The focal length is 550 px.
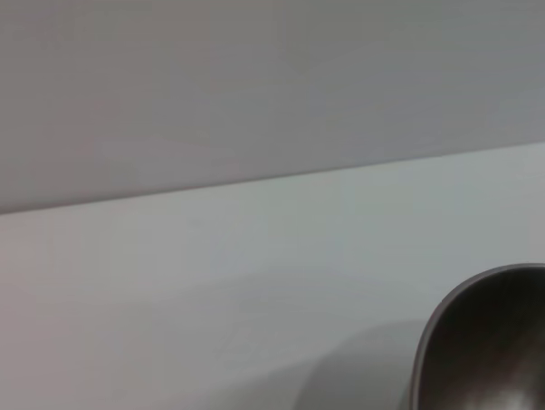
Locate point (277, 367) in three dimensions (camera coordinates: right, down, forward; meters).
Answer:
(0.003, 0.090, 0.306)

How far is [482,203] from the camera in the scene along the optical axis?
1.477ft

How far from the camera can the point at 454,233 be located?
0.416m

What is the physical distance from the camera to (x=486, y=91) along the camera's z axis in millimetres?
444

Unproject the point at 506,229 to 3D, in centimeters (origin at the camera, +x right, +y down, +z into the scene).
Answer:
(17.9, 1.8, 42.9)

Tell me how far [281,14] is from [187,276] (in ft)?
0.553

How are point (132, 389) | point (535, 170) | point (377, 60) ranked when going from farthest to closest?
point (535, 170) → point (377, 60) → point (132, 389)

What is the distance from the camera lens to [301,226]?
0.398 m

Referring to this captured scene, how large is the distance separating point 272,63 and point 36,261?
19.1cm

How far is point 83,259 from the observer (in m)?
0.344

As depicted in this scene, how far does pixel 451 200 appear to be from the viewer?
44.6 centimetres

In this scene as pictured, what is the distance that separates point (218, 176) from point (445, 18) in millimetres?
190

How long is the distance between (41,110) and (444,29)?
0.266 metres

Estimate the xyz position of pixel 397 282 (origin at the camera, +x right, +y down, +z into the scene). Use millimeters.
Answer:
(83, 51, 369)

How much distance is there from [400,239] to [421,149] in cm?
10.7

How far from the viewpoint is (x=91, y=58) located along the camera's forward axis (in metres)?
0.304

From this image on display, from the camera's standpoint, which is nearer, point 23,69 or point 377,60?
point 23,69

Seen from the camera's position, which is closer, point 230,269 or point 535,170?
point 230,269

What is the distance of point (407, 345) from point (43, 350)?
0.672ft

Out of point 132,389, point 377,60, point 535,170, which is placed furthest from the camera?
point 535,170

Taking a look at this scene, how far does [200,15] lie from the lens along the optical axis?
1.001ft

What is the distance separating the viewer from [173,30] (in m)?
0.307
